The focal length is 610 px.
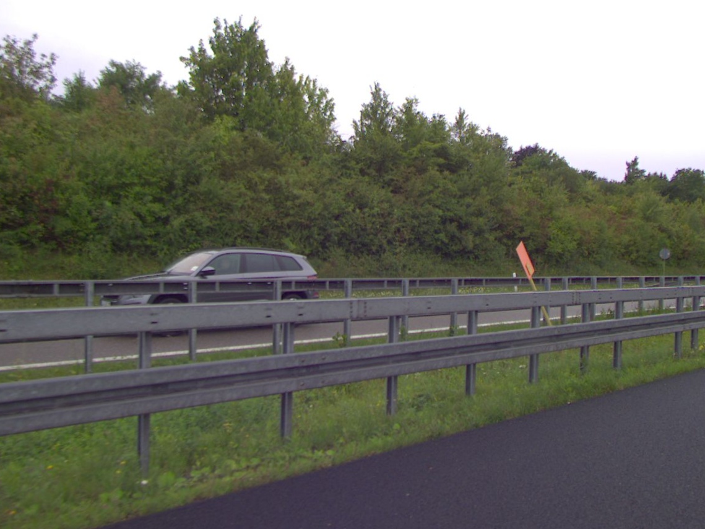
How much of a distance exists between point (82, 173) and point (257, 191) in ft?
23.3

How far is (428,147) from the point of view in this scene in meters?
33.4

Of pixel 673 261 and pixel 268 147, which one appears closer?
pixel 268 147

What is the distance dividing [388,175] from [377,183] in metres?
0.87

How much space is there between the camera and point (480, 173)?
36208 mm

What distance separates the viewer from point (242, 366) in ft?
27.3

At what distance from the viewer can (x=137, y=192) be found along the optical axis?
22.2 m

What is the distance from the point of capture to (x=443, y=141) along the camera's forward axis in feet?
110

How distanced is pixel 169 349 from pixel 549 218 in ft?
109

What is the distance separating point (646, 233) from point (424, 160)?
24.4m

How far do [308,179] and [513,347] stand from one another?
2194cm

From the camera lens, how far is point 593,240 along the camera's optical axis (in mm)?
43114

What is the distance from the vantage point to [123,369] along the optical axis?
741 centimetres

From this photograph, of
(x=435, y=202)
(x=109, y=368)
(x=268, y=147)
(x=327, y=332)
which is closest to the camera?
(x=109, y=368)

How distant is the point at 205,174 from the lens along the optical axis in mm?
23354

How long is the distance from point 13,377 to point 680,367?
29.2 ft

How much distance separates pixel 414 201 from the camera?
1211 inches

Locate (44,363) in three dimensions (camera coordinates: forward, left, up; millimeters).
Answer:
(8119, 4071, -1259)

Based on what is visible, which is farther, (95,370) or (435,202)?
(435,202)

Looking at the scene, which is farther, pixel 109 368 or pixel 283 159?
pixel 283 159

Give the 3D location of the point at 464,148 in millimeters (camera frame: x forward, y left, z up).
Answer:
(37040, -6754, 6705)

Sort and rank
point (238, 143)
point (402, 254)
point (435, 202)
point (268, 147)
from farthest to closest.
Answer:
1. point (435, 202)
2. point (402, 254)
3. point (268, 147)
4. point (238, 143)

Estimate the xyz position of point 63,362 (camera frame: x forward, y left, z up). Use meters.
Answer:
(8.19, 3.86, -1.25)
